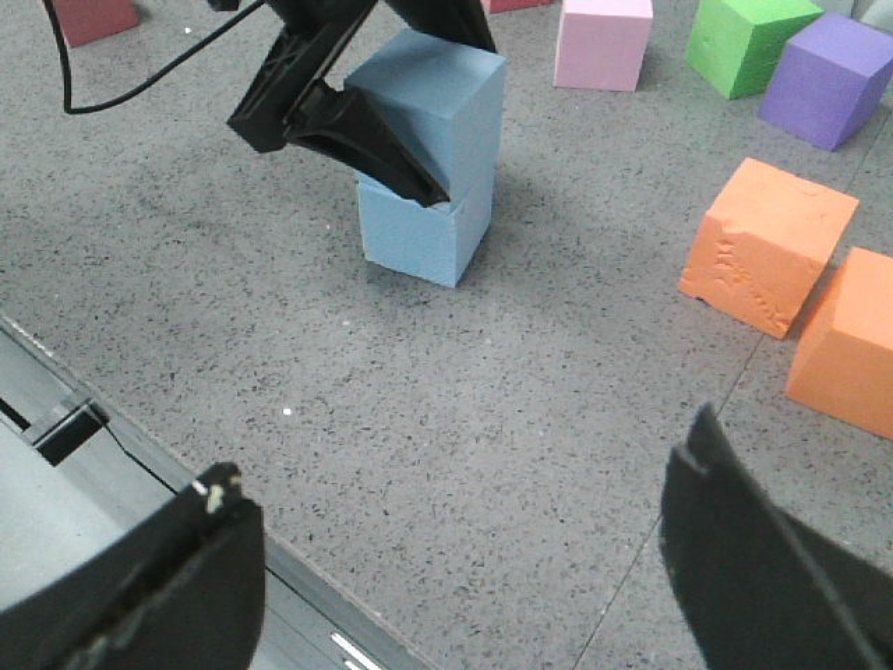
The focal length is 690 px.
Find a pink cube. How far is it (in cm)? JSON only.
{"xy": [603, 34], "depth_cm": 49.9}
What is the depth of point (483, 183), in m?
0.39
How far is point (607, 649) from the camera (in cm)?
28.2
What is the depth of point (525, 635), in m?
0.28
